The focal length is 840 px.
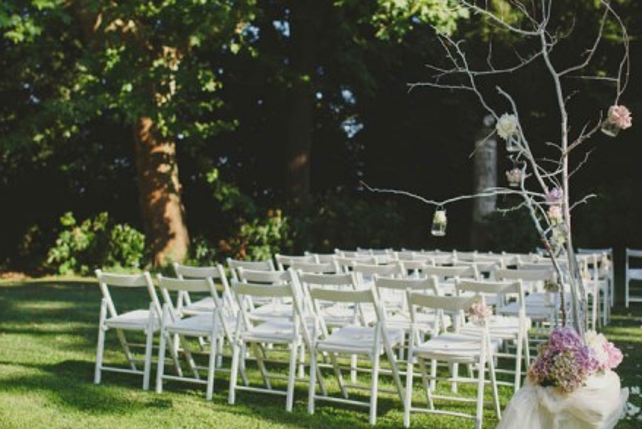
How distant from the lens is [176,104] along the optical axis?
1370 cm

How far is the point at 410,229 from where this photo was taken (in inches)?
780

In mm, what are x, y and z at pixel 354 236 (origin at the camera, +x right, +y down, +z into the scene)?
(668, 437, 16642)

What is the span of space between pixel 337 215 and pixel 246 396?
410 inches

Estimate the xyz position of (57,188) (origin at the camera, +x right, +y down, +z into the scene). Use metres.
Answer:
(-5.95, -0.59, 18.88)

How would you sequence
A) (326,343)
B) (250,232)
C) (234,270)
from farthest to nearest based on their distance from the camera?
1. (250,232)
2. (234,270)
3. (326,343)

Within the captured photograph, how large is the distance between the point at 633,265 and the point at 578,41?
521cm

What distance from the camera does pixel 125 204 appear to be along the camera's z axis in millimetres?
19007

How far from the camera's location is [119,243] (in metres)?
16.1

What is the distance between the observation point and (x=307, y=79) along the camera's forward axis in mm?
16885

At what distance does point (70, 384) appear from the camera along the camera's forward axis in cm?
634

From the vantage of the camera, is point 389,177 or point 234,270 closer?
point 234,270

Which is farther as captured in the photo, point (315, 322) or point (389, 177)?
point (389, 177)

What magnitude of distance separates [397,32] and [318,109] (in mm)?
6336

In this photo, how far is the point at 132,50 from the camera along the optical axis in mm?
13891

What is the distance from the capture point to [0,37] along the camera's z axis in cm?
1678

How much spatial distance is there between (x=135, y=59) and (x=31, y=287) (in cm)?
410

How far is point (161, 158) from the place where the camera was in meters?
15.6

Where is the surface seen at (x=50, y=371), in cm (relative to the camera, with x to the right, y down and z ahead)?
(-223, 129, 687)

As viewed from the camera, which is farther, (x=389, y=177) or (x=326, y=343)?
(x=389, y=177)

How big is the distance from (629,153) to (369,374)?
13.4m

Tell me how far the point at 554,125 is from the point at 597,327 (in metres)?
9.95

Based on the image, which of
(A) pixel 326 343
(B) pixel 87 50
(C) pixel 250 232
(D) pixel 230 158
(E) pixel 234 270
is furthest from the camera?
(D) pixel 230 158
